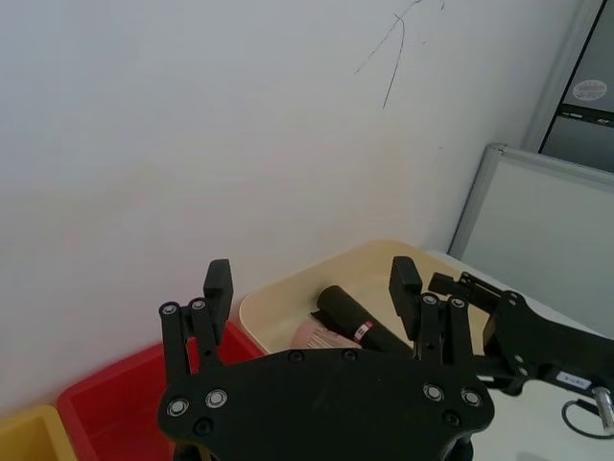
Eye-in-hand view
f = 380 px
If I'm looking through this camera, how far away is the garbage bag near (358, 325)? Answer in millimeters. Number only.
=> 511
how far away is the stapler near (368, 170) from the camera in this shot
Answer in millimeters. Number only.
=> not in frame
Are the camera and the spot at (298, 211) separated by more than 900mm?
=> nope
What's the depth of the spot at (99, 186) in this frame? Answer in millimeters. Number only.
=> 299
